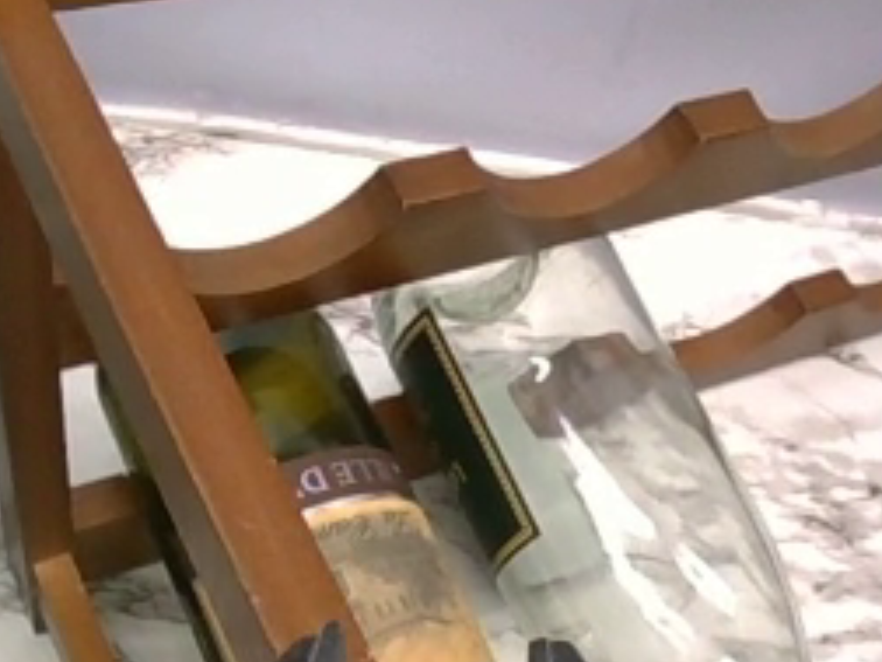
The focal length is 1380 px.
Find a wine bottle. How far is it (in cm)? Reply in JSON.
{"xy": [614, 523], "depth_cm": 40.8}
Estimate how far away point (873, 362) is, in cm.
57.2
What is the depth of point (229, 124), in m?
0.57
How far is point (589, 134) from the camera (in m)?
0.59
